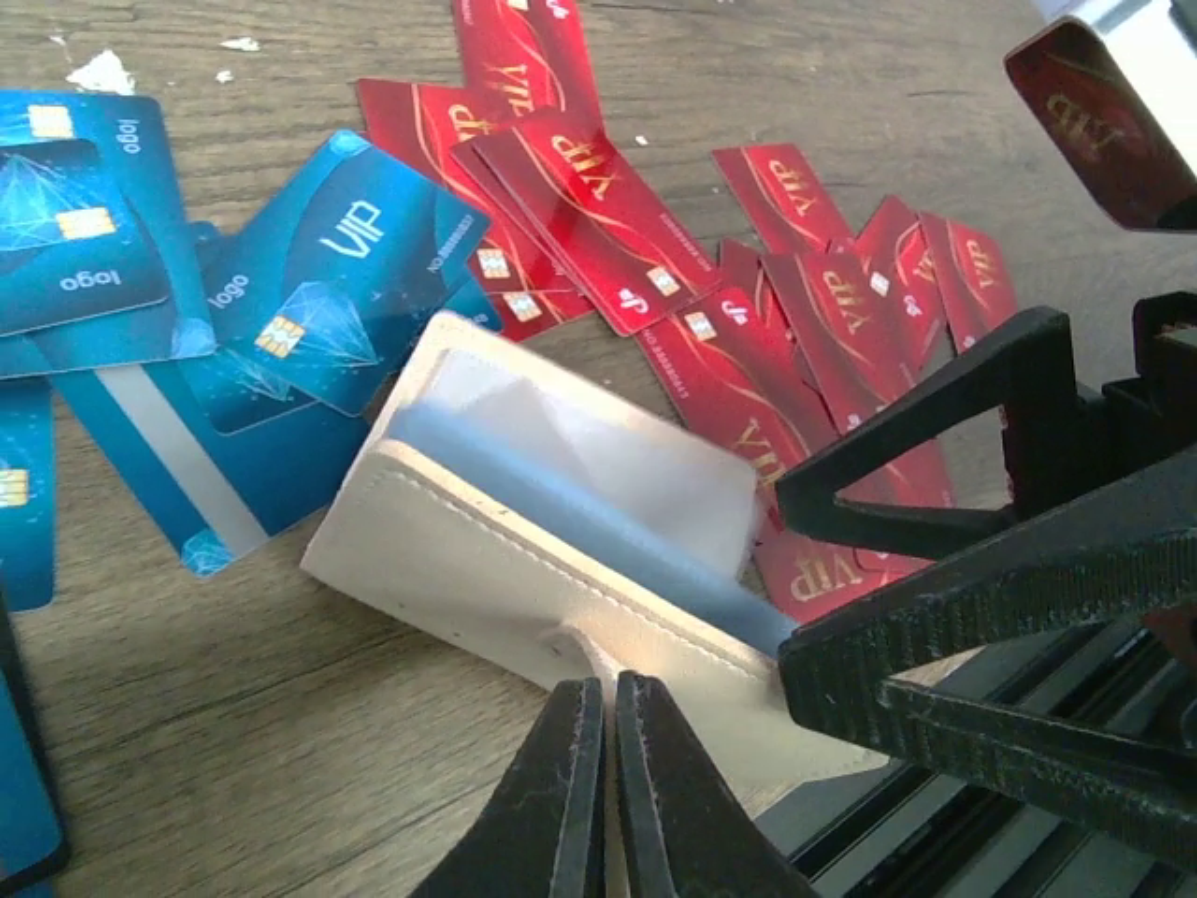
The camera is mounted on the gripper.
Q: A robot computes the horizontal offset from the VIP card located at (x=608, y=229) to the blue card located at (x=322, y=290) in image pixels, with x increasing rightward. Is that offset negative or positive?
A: negative
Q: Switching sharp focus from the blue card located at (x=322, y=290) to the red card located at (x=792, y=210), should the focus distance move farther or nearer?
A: farther
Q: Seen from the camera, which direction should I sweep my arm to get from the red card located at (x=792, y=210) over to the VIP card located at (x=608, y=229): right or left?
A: left
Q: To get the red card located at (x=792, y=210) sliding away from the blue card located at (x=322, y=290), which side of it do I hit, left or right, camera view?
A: left
